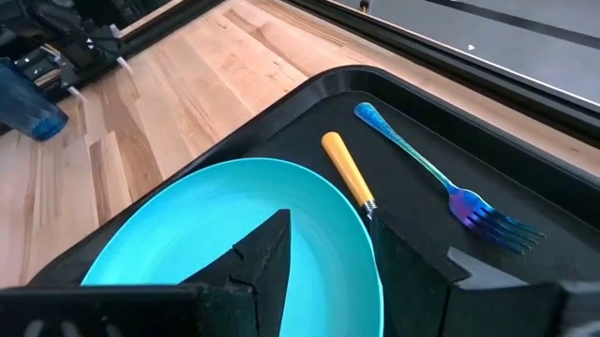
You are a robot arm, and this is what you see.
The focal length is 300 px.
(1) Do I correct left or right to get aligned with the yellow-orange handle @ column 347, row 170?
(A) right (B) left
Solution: (A) right
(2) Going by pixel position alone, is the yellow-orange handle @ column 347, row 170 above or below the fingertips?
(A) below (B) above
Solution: (B) above
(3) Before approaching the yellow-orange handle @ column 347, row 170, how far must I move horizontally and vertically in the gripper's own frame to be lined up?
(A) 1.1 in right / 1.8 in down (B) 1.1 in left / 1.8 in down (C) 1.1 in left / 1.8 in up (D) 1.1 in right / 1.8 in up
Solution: (A) 1.1 in right / 1.8 in down
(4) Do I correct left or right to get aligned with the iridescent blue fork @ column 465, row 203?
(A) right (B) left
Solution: (A) right
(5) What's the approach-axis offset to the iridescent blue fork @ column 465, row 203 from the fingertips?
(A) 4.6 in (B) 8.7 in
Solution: (A) 4.6 in
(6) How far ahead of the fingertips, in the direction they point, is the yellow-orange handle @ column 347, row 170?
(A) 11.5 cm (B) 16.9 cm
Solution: (B) 16.9 cm
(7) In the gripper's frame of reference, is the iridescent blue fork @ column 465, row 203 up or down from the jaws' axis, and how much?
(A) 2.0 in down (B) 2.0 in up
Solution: (A) 2.0 in down
